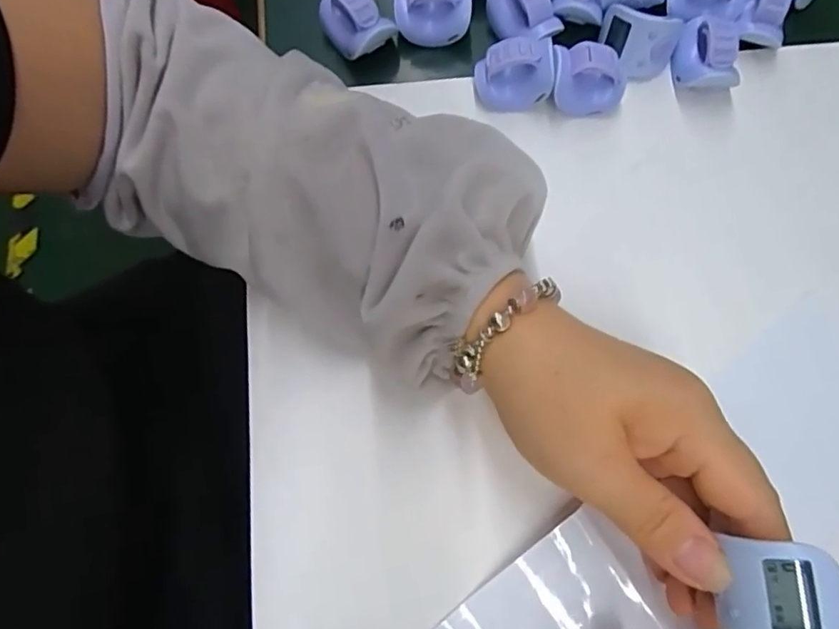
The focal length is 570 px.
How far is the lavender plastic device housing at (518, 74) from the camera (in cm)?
29.1
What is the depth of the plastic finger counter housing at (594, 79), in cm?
29.0
